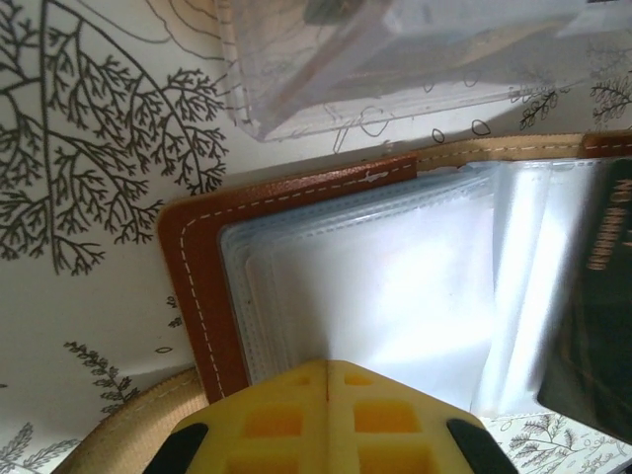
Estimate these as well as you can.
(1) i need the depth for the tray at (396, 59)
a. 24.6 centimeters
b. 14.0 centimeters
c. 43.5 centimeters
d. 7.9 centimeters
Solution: d
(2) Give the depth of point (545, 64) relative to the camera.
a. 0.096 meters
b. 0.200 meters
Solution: a
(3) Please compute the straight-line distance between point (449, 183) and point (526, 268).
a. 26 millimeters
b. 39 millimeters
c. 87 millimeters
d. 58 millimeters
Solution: b
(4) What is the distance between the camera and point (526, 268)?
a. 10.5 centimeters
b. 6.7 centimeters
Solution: a
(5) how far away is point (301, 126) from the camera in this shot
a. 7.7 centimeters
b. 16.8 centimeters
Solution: a
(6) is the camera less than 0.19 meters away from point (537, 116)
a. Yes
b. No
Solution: a
